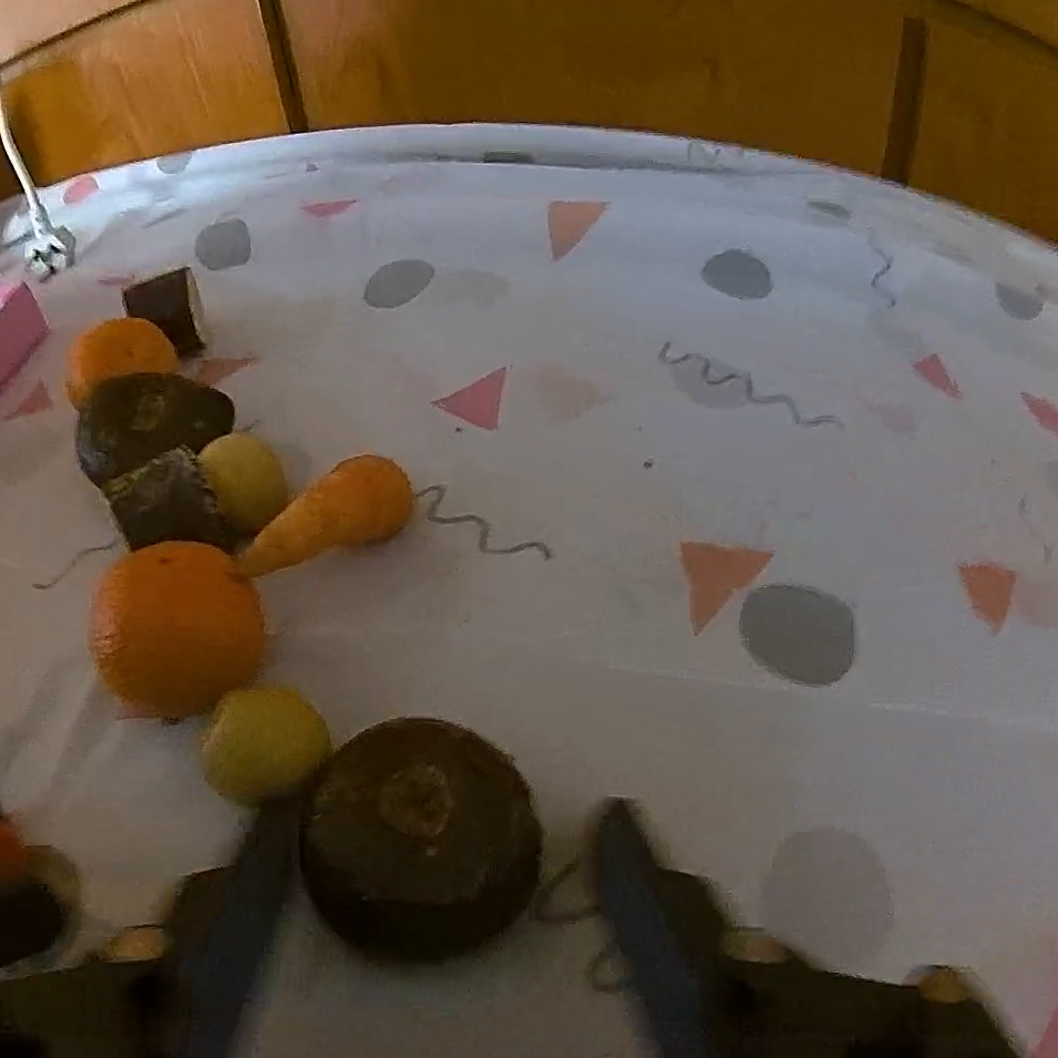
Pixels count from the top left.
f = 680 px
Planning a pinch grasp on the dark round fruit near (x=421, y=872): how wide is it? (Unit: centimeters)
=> 4 cm
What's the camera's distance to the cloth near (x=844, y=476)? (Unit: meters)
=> 0.17 m
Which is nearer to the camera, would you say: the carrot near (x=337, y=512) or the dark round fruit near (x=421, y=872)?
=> the dark round fruit
